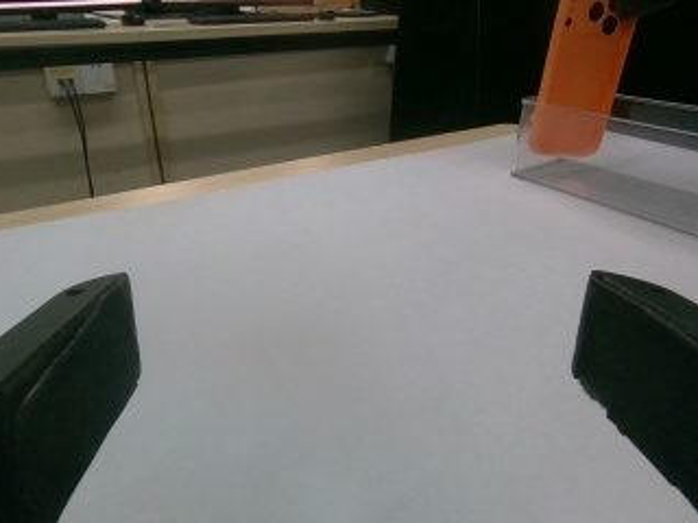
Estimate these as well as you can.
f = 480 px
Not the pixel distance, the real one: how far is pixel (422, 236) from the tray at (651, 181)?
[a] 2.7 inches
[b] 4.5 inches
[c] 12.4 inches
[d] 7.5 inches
[d]
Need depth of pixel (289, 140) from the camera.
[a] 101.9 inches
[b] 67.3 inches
[b]
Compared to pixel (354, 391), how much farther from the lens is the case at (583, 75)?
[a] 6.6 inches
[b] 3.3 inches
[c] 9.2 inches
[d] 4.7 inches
[c]
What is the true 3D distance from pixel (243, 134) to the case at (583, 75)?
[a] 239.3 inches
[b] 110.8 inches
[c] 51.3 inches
[c]
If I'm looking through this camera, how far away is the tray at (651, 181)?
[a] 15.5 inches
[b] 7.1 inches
[a]
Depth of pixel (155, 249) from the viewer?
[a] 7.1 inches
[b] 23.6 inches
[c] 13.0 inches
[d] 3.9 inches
[c]
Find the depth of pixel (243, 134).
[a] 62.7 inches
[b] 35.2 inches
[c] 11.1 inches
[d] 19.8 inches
[a]
